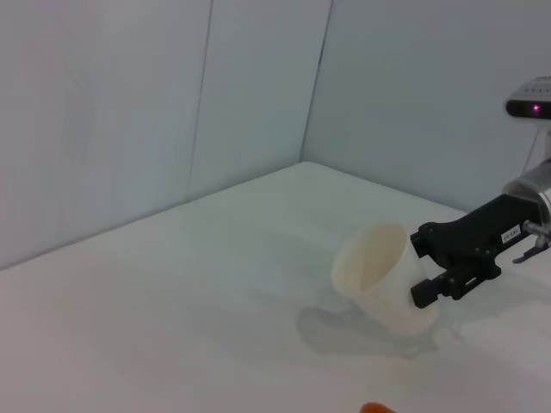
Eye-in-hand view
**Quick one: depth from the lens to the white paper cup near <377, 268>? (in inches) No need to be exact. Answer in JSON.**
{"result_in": 18}

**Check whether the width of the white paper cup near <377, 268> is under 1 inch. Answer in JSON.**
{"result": false}

